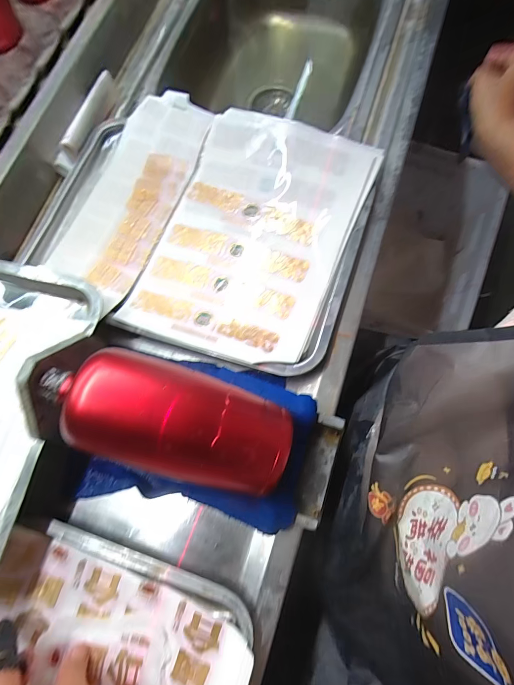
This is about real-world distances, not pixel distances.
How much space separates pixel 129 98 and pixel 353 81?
1.611ft

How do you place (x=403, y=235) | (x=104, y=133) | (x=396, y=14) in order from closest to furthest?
(x=104, y=133) → (x=396, y=14) → (x=403, y=235)

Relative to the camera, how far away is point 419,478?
246 millimetres

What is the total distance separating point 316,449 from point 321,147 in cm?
35.9

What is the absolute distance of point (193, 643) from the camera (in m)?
0.251

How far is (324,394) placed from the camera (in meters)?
0.342

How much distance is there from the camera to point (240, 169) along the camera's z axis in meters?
0.447

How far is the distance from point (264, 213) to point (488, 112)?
317mm

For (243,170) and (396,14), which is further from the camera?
(396,14)

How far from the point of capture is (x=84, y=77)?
53.9 cm

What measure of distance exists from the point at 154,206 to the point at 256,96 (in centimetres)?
32.4

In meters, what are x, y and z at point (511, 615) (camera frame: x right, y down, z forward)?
(0.107, 0.115, 0.125)

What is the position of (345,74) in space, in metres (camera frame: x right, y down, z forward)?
(0.172, -0.512, 0.731)

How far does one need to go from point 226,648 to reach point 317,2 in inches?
38.34

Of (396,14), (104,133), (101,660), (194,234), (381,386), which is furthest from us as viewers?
(396,14)

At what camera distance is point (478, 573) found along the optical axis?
15.4cm

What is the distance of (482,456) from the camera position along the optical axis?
20.7cm

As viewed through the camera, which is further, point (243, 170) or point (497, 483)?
point (243, 170)

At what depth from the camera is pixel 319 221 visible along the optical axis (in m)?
0.411

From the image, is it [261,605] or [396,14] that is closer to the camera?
[261,605]

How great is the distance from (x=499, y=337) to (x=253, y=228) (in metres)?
0.300

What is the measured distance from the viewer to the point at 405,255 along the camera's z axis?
1.117m

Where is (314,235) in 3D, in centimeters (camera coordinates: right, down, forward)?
(6.7, -11.9, 40.8)
